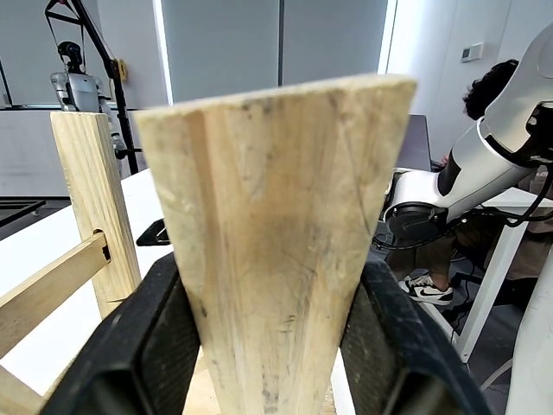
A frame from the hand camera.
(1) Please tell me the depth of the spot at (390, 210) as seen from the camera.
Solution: roughly 35 cm
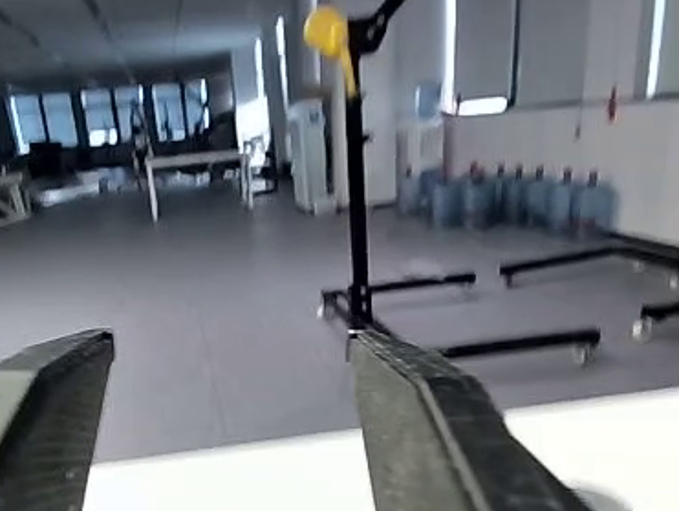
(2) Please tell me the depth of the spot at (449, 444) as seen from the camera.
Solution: roughly 7 cm
